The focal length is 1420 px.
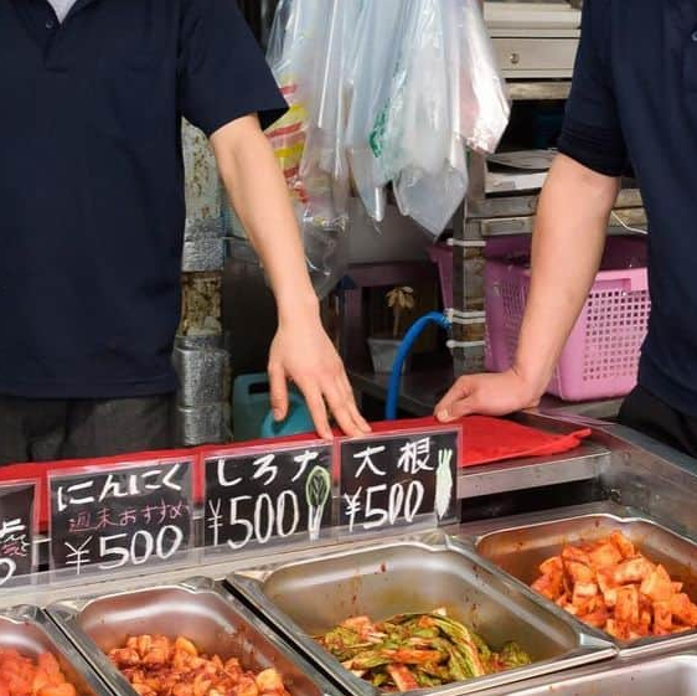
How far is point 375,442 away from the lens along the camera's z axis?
1.89 m

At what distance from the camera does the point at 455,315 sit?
12.1 ft

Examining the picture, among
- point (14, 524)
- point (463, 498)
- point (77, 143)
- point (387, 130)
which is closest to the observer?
point (14, 524)

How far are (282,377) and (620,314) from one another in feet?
6.12

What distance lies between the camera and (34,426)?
268 cm

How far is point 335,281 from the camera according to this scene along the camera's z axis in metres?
3.95

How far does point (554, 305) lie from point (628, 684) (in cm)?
88

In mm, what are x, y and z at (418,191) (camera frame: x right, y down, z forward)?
(177, -394, 3558)

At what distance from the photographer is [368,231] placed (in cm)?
456

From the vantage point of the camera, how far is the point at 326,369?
7.15ft

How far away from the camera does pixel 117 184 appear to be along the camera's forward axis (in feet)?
8.56

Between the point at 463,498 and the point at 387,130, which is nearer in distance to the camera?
the point at 463,498

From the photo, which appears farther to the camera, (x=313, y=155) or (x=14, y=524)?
(x=313, y=155)

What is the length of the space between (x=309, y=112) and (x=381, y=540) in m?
2.00

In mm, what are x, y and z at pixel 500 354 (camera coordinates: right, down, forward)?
(431, 16, 4039)

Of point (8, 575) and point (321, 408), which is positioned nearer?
point (8, 575)

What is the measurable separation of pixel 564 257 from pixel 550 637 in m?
0.83

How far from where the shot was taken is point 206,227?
4079mm

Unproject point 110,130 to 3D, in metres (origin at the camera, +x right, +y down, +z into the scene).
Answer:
(-0.43, -0.40, 2.57)

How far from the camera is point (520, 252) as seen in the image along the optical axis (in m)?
4.03

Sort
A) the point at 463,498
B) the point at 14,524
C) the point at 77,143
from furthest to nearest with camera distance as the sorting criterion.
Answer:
the point at 77,143 → the point at 463,498 → the point at 14,524

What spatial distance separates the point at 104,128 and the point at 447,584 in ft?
3.65

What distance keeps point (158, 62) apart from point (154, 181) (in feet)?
0.73
